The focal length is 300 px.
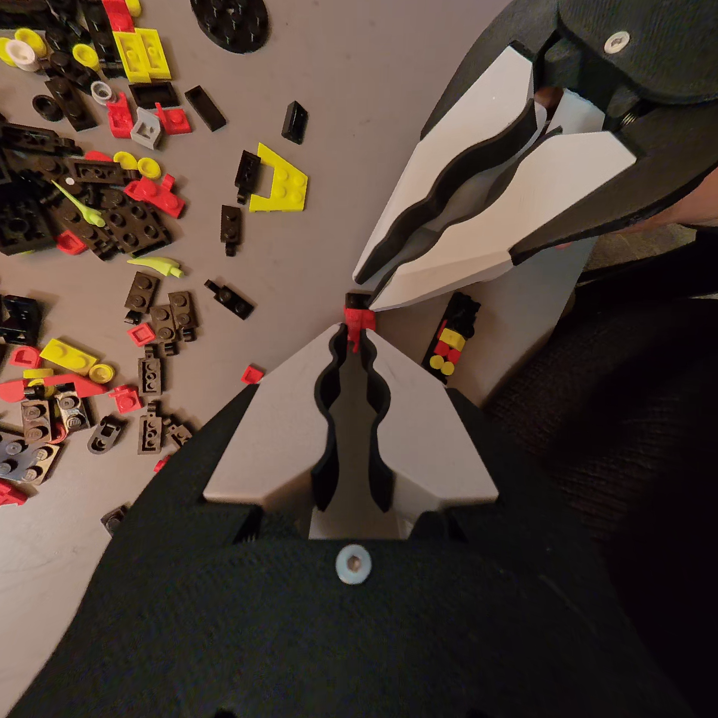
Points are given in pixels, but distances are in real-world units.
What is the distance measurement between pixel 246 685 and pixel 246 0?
225mm

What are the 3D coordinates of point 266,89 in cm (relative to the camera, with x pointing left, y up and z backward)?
(4.4, 12.8, -14.3)

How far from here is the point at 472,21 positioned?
0.591 ft

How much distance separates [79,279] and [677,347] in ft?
1.029

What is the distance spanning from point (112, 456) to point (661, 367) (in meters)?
0.292

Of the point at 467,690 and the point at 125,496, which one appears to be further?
the point at 125,496

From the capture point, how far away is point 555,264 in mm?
212

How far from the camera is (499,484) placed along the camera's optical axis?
67mm

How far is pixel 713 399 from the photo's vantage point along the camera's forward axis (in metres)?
0.150

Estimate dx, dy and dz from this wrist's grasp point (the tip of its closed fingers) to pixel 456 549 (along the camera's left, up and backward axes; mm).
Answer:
(-17, -47, 101)

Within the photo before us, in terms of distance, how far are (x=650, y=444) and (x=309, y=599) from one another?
19.1 centimetres

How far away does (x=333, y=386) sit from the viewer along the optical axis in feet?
0.328

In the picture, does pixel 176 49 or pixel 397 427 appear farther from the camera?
pixel 176 49

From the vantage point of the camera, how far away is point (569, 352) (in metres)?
0.196

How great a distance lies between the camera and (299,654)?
0.134ft

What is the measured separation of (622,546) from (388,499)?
143 millimetres

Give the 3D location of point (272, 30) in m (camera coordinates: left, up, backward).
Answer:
(0.041, 0.156, -0.142)

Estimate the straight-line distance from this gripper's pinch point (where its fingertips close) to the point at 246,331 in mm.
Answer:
55

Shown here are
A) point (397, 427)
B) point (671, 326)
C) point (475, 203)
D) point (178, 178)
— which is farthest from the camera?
point (671, 326)

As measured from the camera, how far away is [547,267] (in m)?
0.210

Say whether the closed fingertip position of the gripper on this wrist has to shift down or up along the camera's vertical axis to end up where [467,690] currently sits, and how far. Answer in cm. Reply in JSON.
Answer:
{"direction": "down", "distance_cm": 5.7}

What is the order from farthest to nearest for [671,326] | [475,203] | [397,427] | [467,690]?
1. [671,326]
2. [475,203]
3. [397,427]
4. [467,690]

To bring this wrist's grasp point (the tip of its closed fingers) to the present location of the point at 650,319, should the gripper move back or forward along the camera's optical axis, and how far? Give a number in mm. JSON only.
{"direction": "forward", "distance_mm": 48}

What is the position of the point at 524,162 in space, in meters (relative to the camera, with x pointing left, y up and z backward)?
(-0.058, 0.069, -0.105)

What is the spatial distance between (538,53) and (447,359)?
12.8 cm

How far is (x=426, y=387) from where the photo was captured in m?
0.095

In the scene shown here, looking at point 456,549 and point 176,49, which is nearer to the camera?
point 456,549
